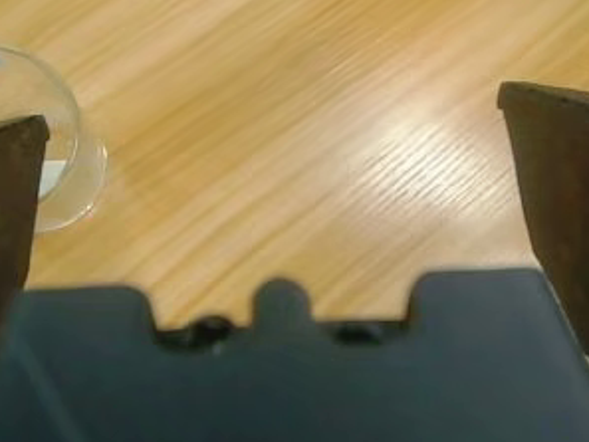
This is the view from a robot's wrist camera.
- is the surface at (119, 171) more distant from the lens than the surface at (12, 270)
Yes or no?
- yes
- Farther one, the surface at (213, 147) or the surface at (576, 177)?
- the surface at (213, 147)
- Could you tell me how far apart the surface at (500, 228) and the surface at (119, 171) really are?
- 211 mm
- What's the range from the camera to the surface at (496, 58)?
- 345 mm
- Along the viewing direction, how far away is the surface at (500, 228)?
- 335 mm
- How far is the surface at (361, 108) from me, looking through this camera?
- 331 mm
